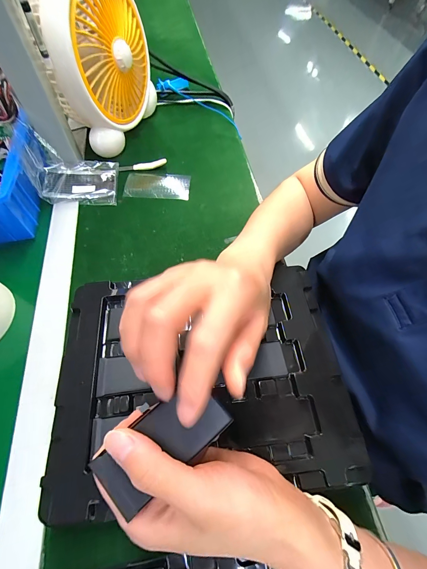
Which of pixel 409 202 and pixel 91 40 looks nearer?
pixel 409 202

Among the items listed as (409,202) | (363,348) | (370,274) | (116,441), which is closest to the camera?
(116,441)

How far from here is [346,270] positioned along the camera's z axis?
25.5 centimetres

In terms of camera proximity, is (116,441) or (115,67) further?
(115,67)

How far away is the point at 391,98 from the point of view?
0.761 ft

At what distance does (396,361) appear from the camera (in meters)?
0.219

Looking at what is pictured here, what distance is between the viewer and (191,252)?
1.260 feet

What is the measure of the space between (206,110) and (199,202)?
0.262 metres

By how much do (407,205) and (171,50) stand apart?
0.813m

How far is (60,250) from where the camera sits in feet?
1.279

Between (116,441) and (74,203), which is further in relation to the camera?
(74,203)

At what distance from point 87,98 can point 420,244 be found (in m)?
0.465

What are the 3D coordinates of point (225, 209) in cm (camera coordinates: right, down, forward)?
(1.9, -11.9, 43.3)

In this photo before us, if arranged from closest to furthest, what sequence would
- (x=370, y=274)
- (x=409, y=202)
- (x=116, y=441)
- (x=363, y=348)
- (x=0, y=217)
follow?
(x=116, y=441), (x=409, y=202), (x=370, y=274), (x=363, y=348), (x=0, y=217)

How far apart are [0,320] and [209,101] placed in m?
0.562

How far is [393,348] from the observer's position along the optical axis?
0.220 m

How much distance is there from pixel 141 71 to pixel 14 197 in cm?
33.0

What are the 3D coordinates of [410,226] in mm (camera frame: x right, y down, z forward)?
(147, -44, 202)

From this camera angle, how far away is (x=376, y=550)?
0.188m

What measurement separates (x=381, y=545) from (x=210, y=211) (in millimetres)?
403

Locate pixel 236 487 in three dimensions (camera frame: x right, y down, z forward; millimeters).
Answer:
(13, 111, 148)

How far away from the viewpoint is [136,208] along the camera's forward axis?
16.88 inches

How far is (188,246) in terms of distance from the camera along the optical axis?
0.383 metres
